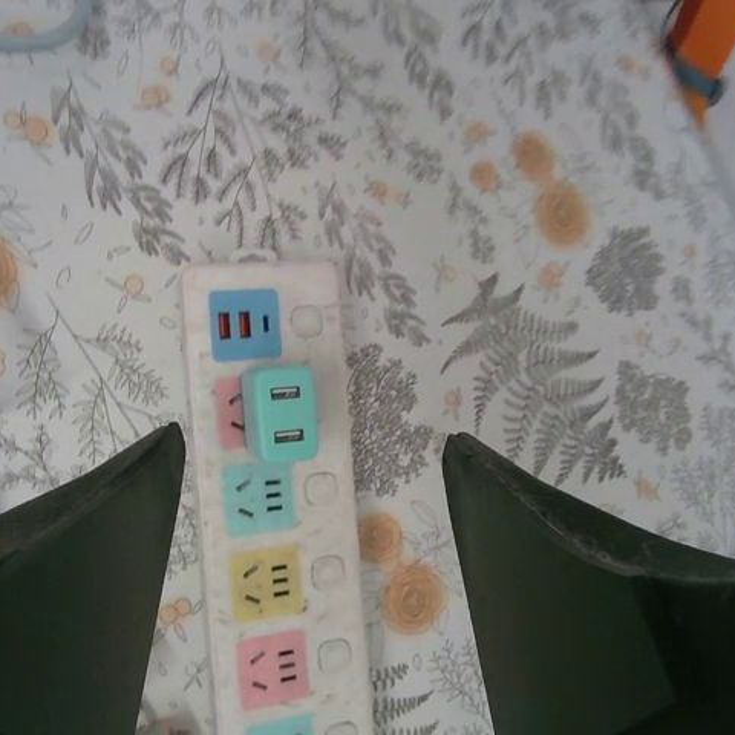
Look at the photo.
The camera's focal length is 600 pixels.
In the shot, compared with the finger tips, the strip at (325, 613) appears lower.
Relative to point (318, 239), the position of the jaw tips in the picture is lower.
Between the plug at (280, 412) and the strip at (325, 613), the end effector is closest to the plug.
